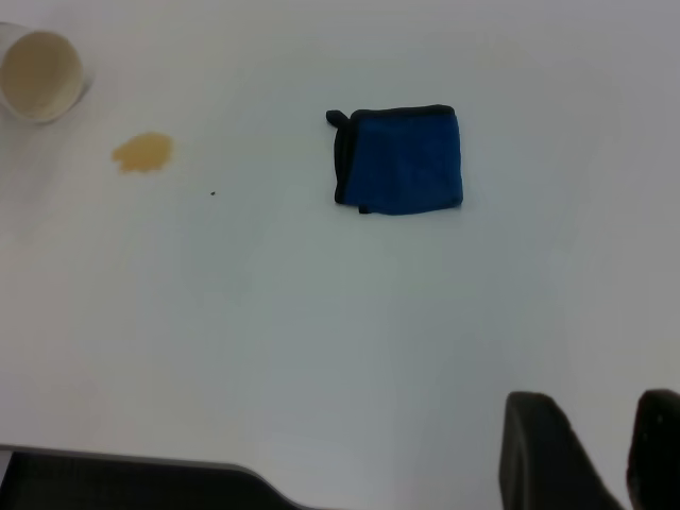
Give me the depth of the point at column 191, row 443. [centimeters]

48.1 cm

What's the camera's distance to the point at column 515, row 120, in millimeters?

619 mm

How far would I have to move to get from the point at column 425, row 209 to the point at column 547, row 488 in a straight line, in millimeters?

491 mm

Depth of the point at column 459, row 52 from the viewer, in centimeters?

66.6 cm

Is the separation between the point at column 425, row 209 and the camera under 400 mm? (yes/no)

no

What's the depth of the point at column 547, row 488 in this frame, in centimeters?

8.7 cm

